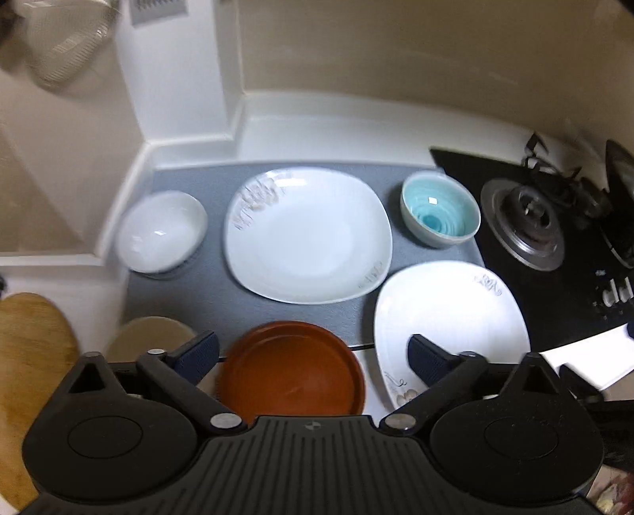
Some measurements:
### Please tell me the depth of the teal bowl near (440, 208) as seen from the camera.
16.3 in or so.

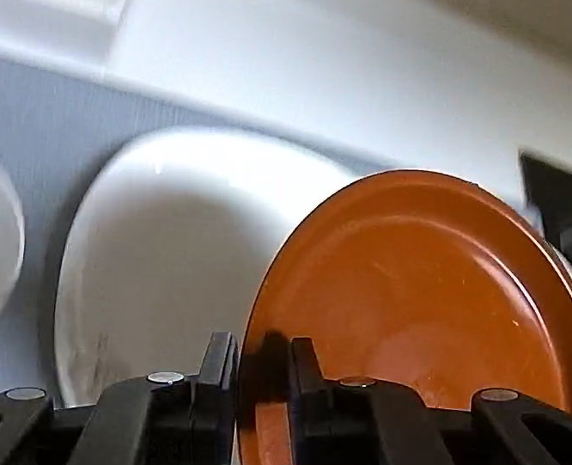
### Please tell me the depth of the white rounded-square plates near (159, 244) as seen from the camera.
13.6 in or so.

